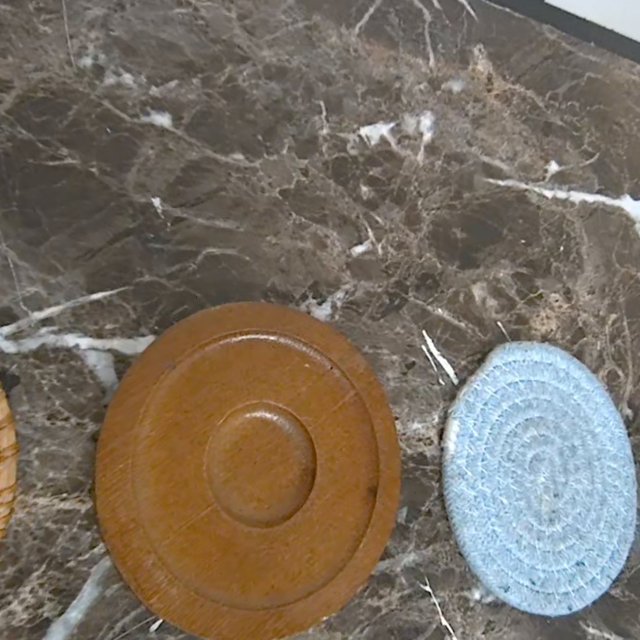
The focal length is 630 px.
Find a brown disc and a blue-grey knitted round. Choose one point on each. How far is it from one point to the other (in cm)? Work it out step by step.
Brown disc: pixel (250, 453), depth ~ 22.2 cm
Blue-grey knitted round: pixel (541, 473), depth ~ 27.3 cm
Difference across the image ~ 12.0 cm
Depth difference = 27.3 - 22.2 = 5.1 cm
Total distance = sqrt(difference across the image**2 + depth difference**2) = sqrt(12.0**2 + 5.1**2) = 13.0 cm
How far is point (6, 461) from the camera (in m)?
0.192
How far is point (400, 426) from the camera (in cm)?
25.7
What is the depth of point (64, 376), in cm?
20.9
